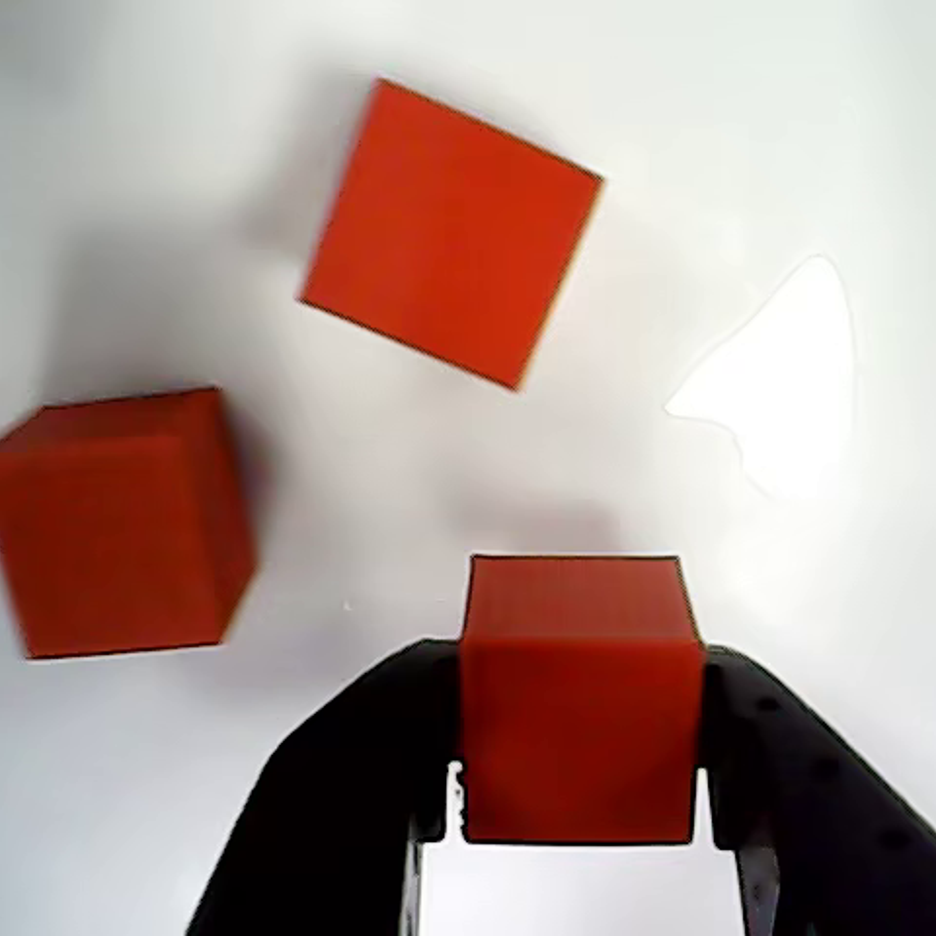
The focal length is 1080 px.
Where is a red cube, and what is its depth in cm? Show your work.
Pixel: (584, 658)
Edge pixels: (461, 701), (699, 701)
Span in the image = 699 − 461 = 238 px
True span ≈ 2.1 cm
Distance from the camera = focal length × true span / span in the image = 1080 × 2.1 / 238 = 9.5 cm
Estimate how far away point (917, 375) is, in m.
0.116
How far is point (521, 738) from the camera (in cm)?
9.3
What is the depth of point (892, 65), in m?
0.108
